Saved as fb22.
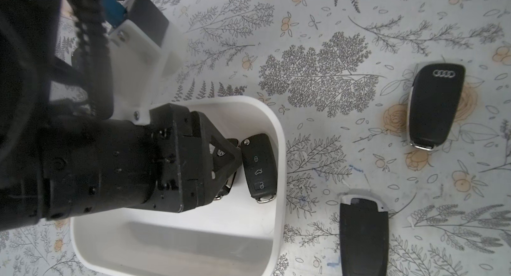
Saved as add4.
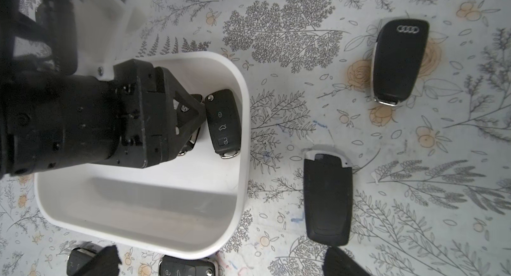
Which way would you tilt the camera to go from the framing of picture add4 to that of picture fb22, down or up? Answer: up
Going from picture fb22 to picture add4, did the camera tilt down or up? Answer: down
